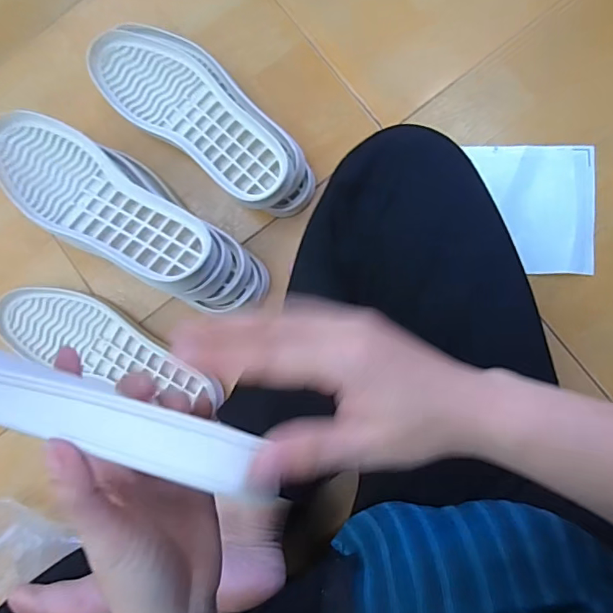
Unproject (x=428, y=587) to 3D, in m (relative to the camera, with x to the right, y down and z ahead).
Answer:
(0.082, 0.186, 0.329)

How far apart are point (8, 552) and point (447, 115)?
26.51 inches

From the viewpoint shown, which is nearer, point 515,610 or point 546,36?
point 515,610

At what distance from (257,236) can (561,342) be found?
36.5cm

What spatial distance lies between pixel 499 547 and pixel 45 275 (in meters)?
0.565

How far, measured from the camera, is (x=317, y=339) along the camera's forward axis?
24.6 cm

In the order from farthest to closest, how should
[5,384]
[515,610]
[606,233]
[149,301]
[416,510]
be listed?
[149,301]
[606,233]
[416,510]
[515,610]
[5,384]

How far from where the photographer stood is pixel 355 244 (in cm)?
38.4

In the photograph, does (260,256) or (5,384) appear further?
(260,256)

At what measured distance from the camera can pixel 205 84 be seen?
554mm

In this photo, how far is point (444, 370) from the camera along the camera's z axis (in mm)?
260

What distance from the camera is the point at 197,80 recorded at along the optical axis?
22.01 inches

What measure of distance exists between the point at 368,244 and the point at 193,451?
21.1 centimetres

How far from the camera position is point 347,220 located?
386mm

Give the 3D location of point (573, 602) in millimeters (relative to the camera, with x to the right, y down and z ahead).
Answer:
(168, 185, 304)

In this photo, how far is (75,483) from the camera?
0.230m

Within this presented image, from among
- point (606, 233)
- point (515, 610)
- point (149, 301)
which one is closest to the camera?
point (515, 610)

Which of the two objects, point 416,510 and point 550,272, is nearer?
point 416,510

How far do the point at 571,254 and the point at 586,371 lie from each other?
12.9 cm

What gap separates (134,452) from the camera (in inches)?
9.08

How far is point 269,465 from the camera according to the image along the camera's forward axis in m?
0.223

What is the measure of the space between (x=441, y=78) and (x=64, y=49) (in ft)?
1.579

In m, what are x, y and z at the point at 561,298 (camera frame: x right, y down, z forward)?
(0.285, -0.009, 0.530)
